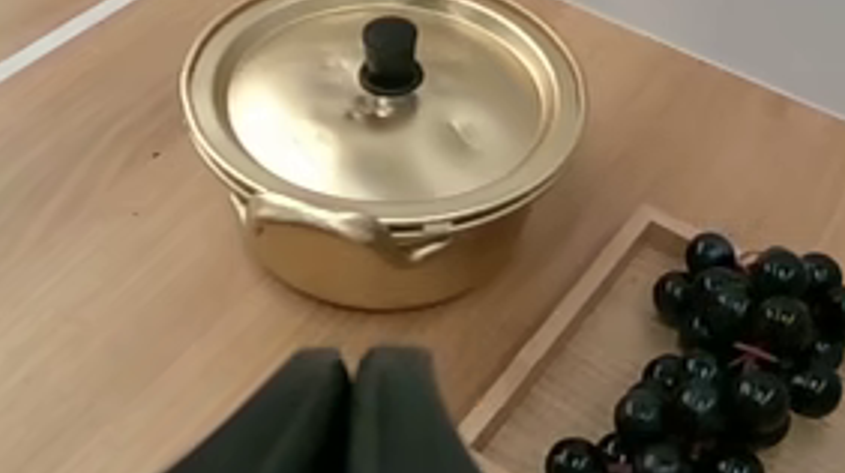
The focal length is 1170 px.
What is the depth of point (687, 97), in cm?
62.5
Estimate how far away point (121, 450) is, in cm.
43.0
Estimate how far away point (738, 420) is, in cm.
39.7
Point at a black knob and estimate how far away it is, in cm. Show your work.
Location: (394, 73)
Endpoints: (391, 16), (391, 94)
Size in pixels = 94 - 16 = 78 px
Real size ≈ 3.2 cm
Depth = focal length · real size / size in pixels = 1170 · 3.2 / 78 = 48.0 cm
